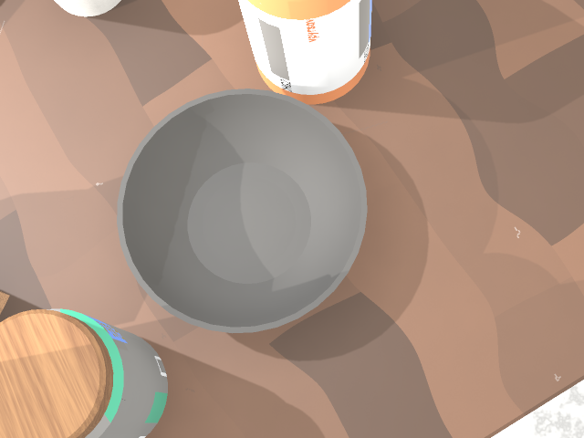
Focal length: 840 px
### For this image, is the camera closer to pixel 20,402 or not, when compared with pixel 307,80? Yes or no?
Yes

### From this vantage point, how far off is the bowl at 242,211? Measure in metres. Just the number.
0.469

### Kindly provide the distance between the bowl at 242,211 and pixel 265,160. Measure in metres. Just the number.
0.032

